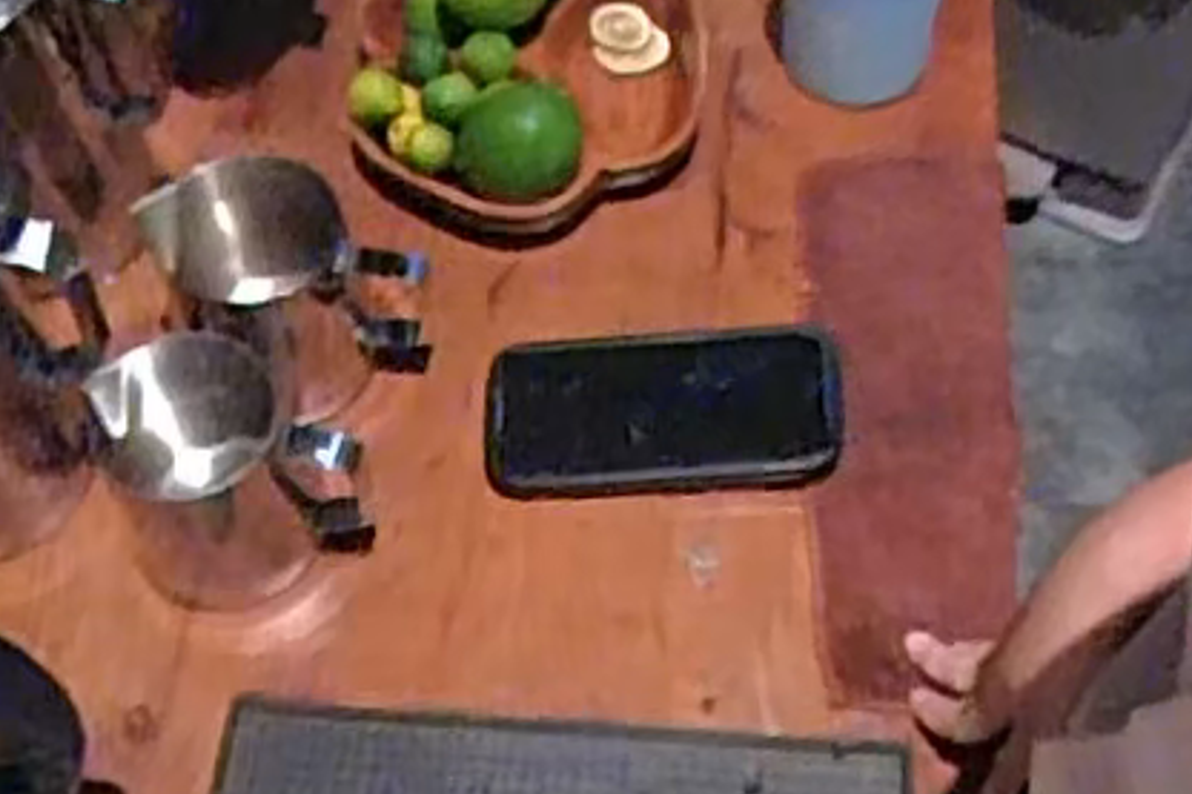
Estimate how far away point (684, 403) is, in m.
0.786
